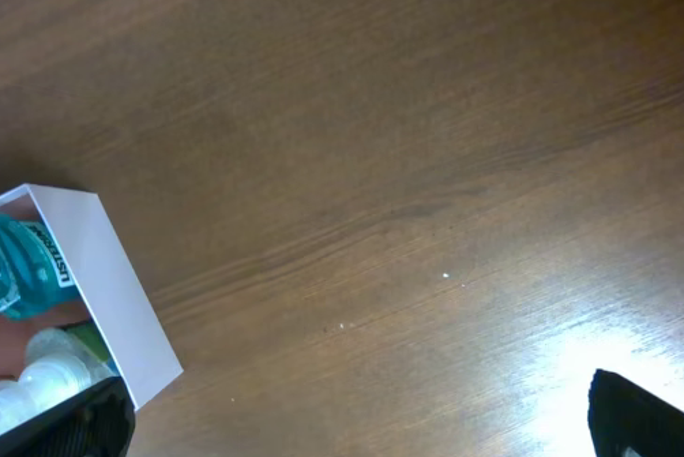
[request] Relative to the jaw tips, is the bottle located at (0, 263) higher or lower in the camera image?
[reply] higher
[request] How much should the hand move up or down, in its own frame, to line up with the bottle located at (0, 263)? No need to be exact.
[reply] 0.06 m down
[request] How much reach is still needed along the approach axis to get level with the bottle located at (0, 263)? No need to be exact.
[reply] 0.18 m
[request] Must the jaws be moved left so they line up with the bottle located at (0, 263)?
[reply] yes
